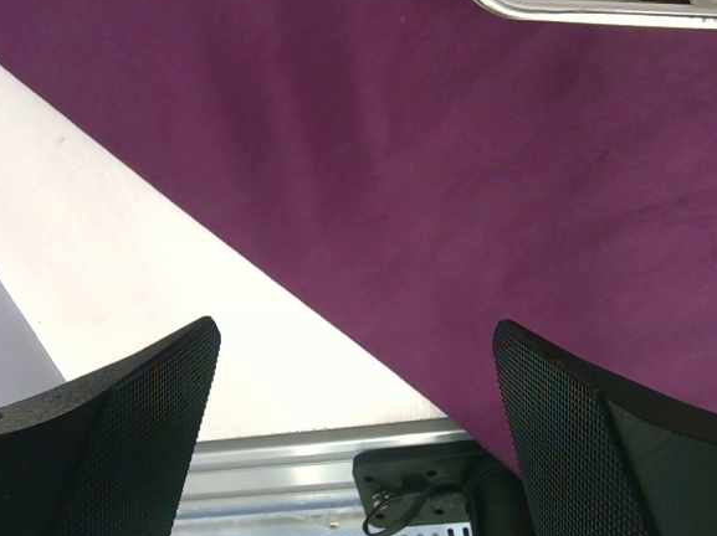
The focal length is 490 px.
Q: What distance separates pixel 661,300 from the camera?
A: 24.5 cm
Q: Which of pixel 226,294 and pixel 442,457 is the camera farther from?
A: pixel 442,457
Q: I need the depth offset of pixel 398,257 relative to pixel 107,485, please.
A: 15.6 cm
Q: Guess how far pixel 95,128 is from the lens.
A: 21.6 cm
